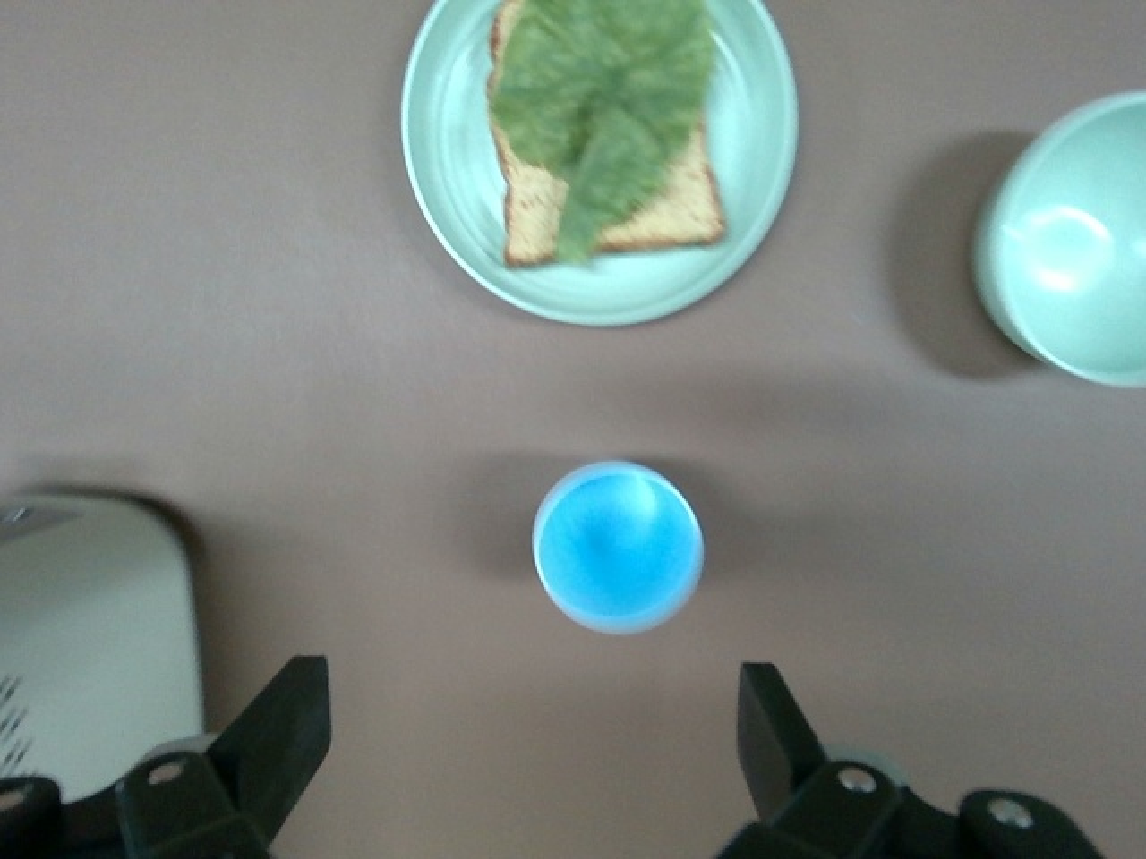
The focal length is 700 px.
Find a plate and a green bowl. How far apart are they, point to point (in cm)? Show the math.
Plate: at (450, 217), depth: about 36.1 cm
Green bowl: at (1075, 251), depth: about 37.4 cm
Gap across the image: about 33.7 cm
Depth gap = 37.4 - 36.1 = 1.3 cm
Straight-line distance = sqrt(gap across the image^2 + depth gap^2) = sqrt(33.7^2 + 1.3^2) = 33.7 cm
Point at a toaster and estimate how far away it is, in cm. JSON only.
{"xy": [90, 627], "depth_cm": 31.0}
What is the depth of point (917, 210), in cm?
38.0
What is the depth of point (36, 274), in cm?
38.2
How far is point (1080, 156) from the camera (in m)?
0.353
